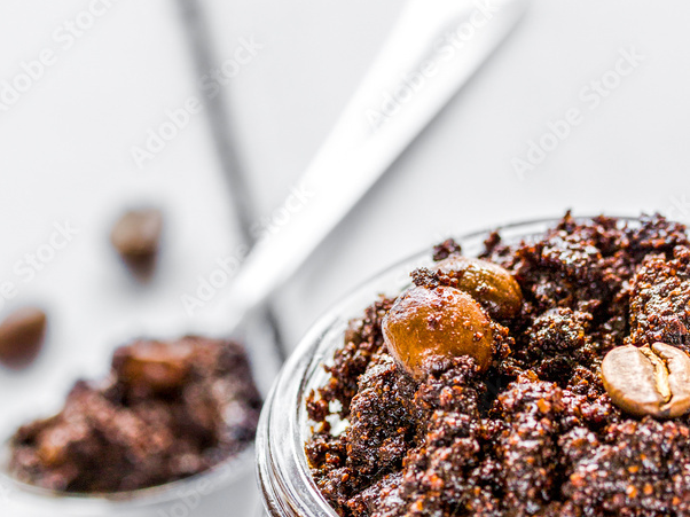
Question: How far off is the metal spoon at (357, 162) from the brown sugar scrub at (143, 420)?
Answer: approx. 4.4 centimetres

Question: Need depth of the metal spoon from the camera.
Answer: approx. 22.8 centimetres

